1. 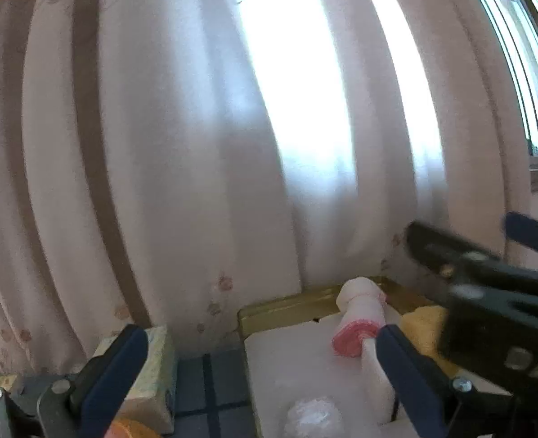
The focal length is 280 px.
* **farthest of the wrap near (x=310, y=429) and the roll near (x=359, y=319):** roll
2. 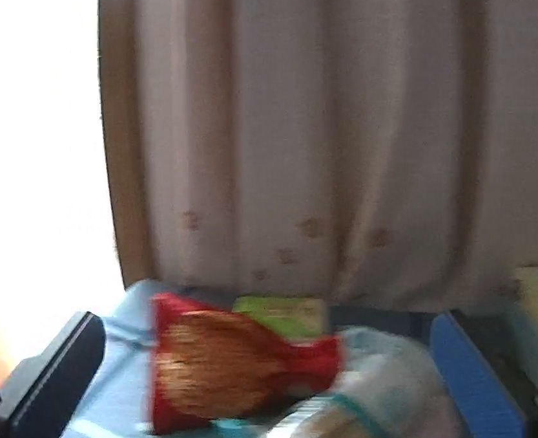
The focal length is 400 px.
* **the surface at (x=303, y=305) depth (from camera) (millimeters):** 301
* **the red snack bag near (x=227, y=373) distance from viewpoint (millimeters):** 195
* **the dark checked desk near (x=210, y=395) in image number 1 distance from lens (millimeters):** 233
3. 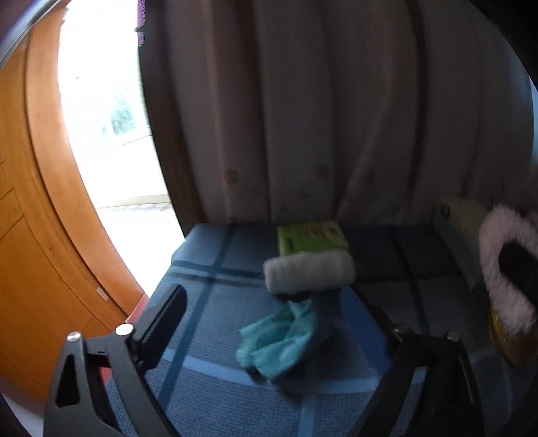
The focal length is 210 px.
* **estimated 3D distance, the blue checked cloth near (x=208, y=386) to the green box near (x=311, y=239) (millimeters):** 165
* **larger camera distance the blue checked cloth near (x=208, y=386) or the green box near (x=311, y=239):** green box
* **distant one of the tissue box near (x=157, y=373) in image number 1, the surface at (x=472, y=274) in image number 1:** tissue box near (x=157, y=373) in image number 1
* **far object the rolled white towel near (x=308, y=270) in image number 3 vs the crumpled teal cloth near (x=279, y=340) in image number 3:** rolled white towel
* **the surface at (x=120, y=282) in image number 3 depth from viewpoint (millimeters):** 934
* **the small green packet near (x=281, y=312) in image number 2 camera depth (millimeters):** 293
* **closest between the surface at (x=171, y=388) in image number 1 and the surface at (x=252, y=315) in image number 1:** surface at (x=171, y=388) in image number 1
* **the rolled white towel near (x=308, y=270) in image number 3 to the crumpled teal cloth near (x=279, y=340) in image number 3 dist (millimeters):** 62
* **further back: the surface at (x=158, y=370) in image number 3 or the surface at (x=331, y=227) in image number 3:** surface at (x=331, y=227) in image number 3
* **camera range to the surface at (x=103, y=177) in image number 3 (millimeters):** 2288
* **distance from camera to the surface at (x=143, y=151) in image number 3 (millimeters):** 2053
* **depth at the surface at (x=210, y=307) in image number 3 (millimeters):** 178
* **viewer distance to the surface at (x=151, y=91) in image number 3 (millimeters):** 215
